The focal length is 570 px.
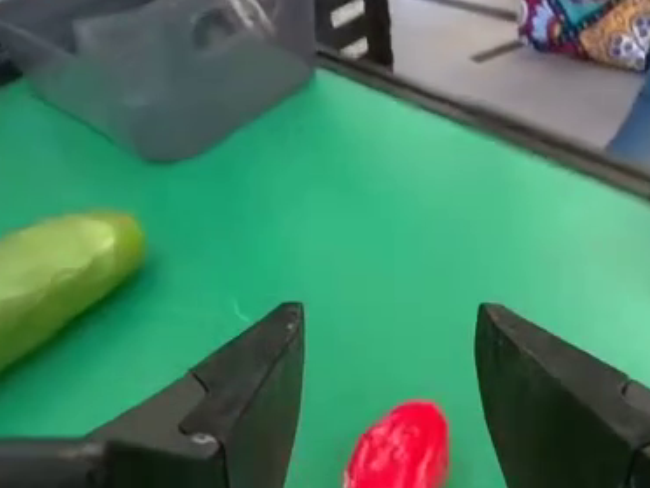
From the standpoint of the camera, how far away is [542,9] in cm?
172.6

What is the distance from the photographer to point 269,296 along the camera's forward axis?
0.726ft

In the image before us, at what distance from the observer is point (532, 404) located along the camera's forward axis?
7.8 cm

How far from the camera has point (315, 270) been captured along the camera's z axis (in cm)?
22.8

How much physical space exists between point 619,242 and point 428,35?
1.97 meters

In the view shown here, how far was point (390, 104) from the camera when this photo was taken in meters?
0.31

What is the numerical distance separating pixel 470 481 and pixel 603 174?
15.1 centimetres

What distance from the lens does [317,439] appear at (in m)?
0.18

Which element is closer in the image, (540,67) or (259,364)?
(259,364)

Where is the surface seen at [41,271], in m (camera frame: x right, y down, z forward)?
(-0.100, 0.010, 0.203)

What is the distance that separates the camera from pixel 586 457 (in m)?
0.07

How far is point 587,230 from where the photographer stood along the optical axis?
0.732 feet

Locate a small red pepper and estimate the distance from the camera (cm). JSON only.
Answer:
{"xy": [397, 459], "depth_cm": 14.7}

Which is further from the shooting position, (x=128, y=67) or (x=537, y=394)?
(x=128, y=67)

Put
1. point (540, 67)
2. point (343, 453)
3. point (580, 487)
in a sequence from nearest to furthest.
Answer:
point (580, 487) < point (343, 453) < point (540, 67)

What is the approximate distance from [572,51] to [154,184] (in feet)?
5.83

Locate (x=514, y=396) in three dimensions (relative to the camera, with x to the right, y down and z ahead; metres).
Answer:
(0.028, 0.022, 0.084)

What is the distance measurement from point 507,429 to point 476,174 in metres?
0.18
